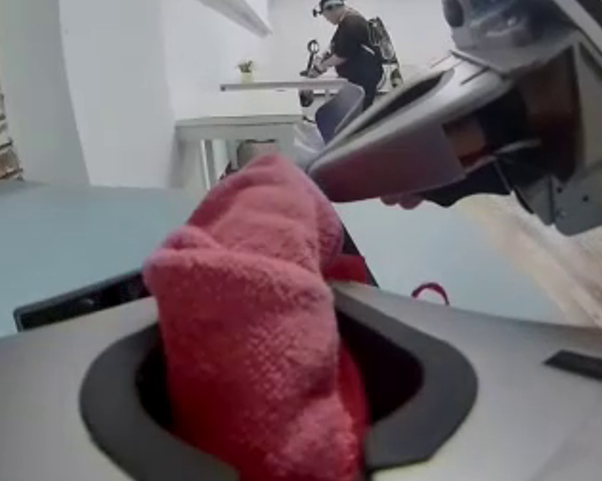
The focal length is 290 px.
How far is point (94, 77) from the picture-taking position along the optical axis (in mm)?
393

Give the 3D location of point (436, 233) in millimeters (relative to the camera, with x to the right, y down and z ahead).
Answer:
(151, -2, 322)

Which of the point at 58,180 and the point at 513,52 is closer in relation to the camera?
the point at 513,52

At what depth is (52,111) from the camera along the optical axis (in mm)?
364

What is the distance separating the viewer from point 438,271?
0.900 ft

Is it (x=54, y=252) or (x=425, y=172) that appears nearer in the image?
(x=425, y=172)

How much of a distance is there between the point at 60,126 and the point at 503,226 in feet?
6.471

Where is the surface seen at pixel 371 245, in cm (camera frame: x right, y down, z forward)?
(7.4, 0.6, 31.2)

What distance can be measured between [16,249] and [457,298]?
45.3 centimetres

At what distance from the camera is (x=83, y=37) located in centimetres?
33.3

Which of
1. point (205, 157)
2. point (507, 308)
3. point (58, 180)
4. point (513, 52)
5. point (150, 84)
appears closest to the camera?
point (513, 52)

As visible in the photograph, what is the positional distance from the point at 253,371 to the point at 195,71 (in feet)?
5.513

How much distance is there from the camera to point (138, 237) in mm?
306

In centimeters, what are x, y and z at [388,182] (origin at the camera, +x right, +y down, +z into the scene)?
(3.9, -2.4, 12.5)

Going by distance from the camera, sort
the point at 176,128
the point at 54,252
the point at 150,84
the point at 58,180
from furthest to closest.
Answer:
1. the point at 176,128
2. the point at 150,84
3. the point at 58,180
4. the point at 54,252

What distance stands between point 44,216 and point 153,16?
0.599 metres

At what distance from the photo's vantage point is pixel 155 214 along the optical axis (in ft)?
1.138

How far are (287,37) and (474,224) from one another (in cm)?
469.7

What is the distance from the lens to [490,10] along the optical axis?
8.6cm

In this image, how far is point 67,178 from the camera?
44.2 cm

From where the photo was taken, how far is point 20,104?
0.346 meters

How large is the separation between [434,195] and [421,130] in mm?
70
